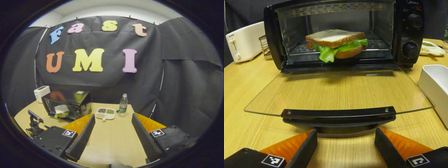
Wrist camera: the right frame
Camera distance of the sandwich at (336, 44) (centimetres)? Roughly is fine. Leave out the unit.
23
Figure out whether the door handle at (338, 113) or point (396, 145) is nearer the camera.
point (396, 145)
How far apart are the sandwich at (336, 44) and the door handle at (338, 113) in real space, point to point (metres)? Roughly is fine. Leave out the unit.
0.15
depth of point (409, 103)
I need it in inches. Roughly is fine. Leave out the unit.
8
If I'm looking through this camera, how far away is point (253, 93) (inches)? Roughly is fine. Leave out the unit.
10
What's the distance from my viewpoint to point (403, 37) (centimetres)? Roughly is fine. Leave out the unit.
22
